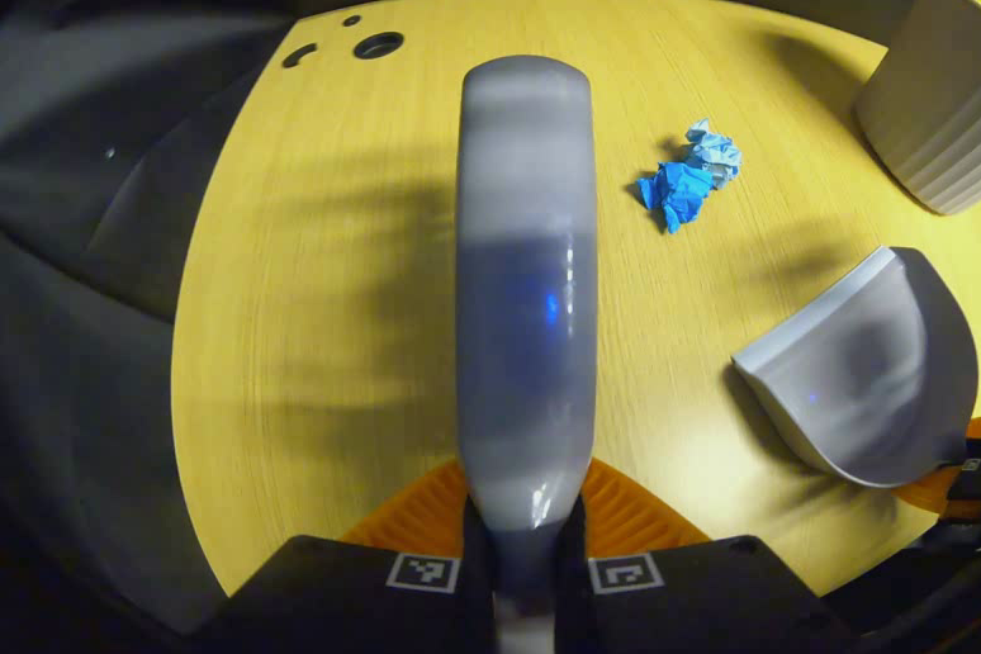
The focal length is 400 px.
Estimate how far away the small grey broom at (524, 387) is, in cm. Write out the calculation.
Real span ≈ 3.7 cm
Opposite edges: (456, 387), (595, 387)
Apparent span = 595 - 456 = 139 px
Distance from the camera = focal length * real span / apparent span = 400 * 3.7 / 139 = 10.6 cm
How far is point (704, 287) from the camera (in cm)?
23.6
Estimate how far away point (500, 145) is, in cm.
10.7
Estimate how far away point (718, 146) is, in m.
0.242
